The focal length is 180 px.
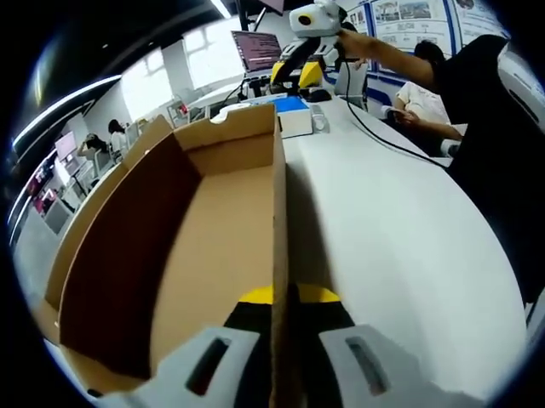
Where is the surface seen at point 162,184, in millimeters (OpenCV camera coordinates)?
(-158, -35, 195)

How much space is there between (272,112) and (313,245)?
0.171 m

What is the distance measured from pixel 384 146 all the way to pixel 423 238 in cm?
19.3

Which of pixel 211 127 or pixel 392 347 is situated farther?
pixel 211 127

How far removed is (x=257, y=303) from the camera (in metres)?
0.082

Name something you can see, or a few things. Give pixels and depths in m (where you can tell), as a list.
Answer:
- laptop screen (255, 49)
- tissue pack (289, 104)
- person (427, 93)
- white table (400, 246): 0.141 m
- black cable (378, 137)

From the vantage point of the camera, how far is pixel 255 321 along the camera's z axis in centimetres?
6.7

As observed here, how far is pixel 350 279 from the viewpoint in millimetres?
131

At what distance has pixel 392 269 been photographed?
0.129 m

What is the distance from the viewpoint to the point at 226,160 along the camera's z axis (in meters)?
0.253

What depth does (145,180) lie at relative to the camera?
6.57 inches

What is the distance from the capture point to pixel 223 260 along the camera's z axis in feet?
0.529

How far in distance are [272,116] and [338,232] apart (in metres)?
0.164

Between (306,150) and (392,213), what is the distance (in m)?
0.172

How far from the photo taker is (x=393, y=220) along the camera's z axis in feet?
0.532

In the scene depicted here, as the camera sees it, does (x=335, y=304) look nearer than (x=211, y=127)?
Yes

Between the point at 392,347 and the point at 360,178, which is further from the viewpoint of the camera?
the point at 360,178

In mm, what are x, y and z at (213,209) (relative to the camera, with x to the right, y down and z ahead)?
(-88, -1, 215)
